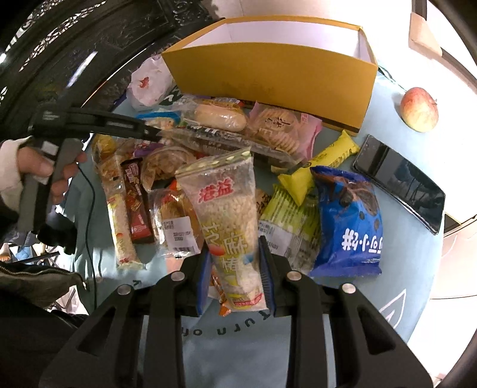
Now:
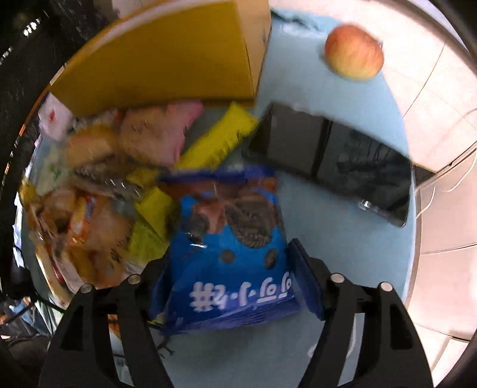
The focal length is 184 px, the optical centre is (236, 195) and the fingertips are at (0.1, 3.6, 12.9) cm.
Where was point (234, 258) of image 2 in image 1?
[364, 217]
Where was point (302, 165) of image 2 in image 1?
[383, 179]
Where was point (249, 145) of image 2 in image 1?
[356, 161]
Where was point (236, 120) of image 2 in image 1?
[348, 143]
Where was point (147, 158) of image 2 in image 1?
[286, 146]
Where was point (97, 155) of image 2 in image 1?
[234, 125]
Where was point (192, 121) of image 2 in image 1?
[317, 132]
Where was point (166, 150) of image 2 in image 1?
[303, 147]
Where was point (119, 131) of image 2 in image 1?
[249, 116]
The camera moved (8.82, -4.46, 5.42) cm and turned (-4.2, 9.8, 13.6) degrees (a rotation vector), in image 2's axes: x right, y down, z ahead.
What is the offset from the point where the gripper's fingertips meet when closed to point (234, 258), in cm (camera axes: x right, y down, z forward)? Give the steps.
Match in image 1: (364, 217)
Lens distortion: too large to triangulate
Depth ≈ 9.2 cm
Right of the camera ≈ -0.1 cm
Down from the camera ≈ 3.3 cm
From the fingertips = (right, down, depth) − fingertips = (-0.1, 3.3, 9.2) − (0.1, 3.6, 12.9) = (-0.2, -0.3, -3.7) cm
If I closed now, would that point be between the fingertips? maybe
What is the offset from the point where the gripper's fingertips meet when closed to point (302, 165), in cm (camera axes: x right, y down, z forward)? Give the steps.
Match in image 1: (383, 179)
Lens distortion: too large to triangulate
Depth ≈ 14.0 cm
Right of the camera ≈ 5.2 cm
Down from the camera ≈ -2.4 cm
From the fingertips = (right, down, depth) − fingertips = (5.2, -2.4, 14.0) − (0.1, 3.6, 12.9) = (5.1, -6.0, 1.1) cm
If I closed now, would that point be between the fingertips? no
